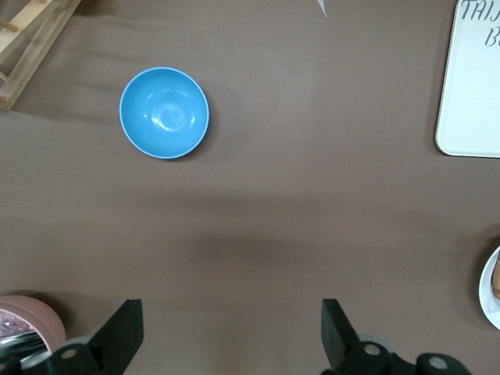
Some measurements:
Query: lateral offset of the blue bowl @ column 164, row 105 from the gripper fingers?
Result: left by 0.133 m
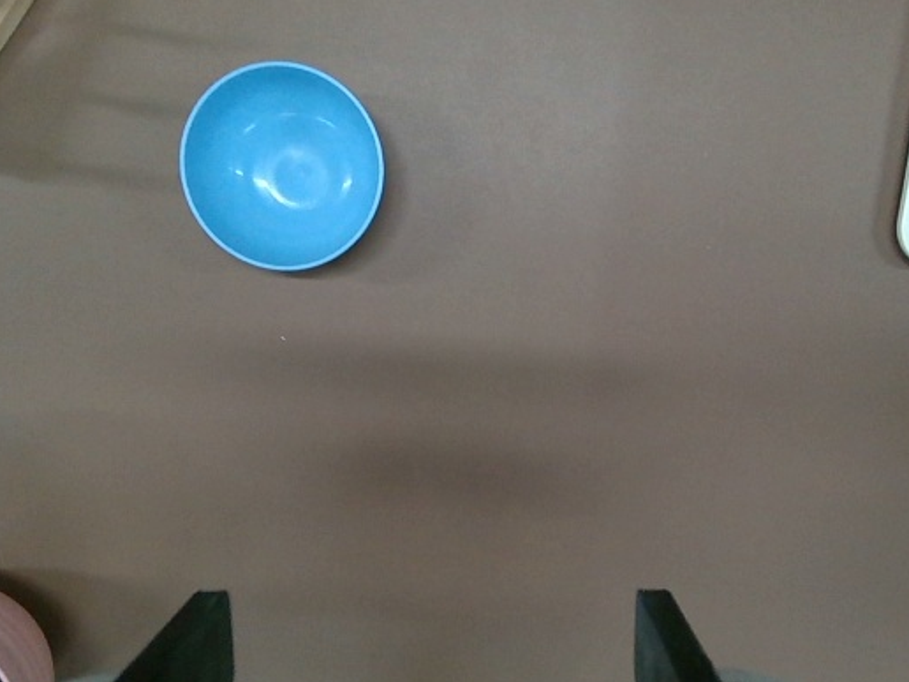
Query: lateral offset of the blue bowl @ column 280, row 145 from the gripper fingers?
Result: left by 0.132 m
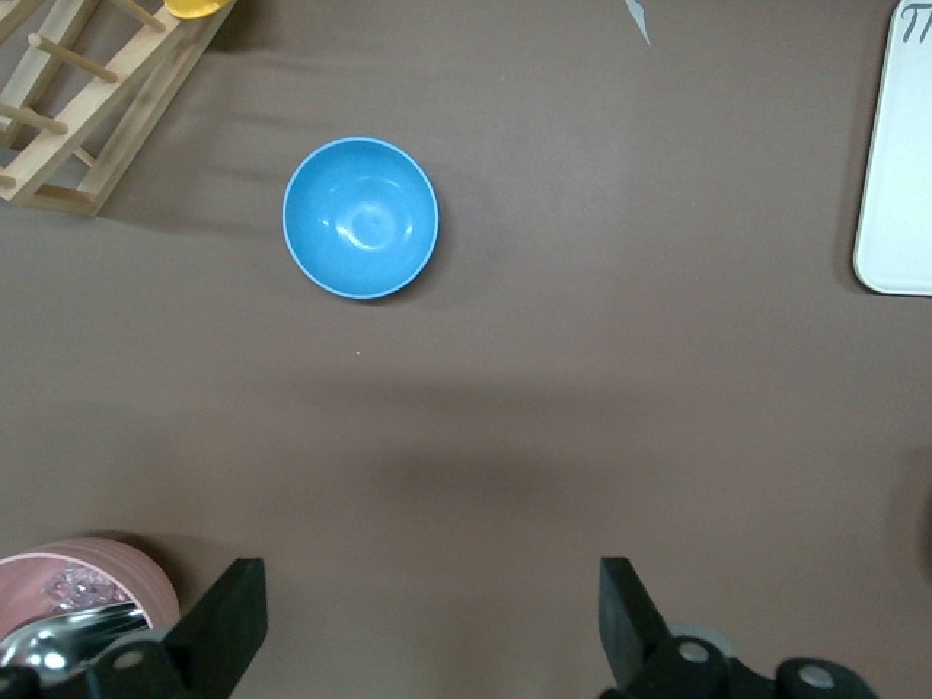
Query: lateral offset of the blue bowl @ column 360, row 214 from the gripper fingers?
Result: left by 0.092 m
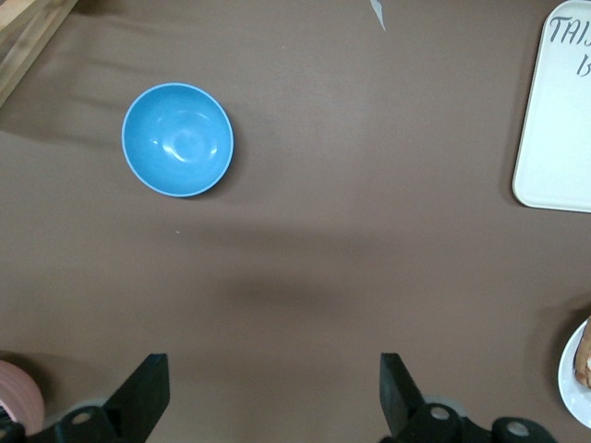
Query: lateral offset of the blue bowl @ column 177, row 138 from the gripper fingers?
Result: left by 0.149 m
